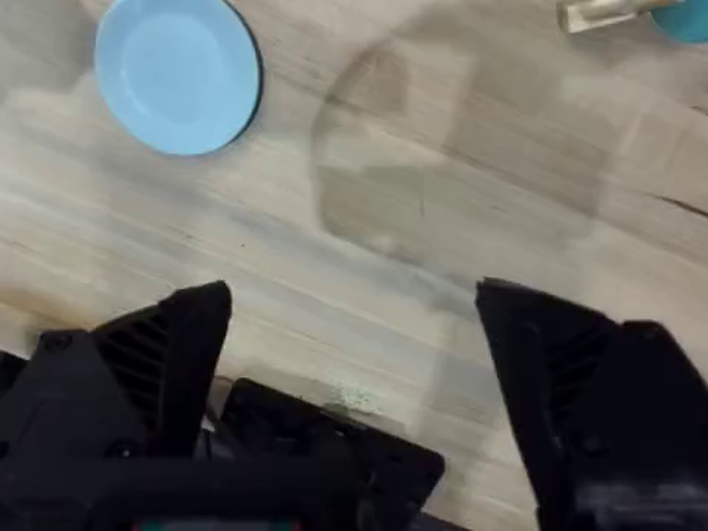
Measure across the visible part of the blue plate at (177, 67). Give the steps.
Actual size ≈ 11.6 cm
Edge pixels: (98, 77), (260, 77)
Size in the image = 260 − 98 = 162 px
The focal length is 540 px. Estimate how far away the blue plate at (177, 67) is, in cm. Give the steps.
Depth = focal length × actual size ÷ size in the image = 540 × 11.6 ÷ 162 = 38.7 cm
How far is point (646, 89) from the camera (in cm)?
35.5
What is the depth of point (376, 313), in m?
0.435
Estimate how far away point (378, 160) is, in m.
0.388
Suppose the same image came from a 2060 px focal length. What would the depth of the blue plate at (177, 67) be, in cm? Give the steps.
Depth = focal length × actual size ÷ size in the image = 2060 × 11.6 ÷ 162 = 147.5 cm
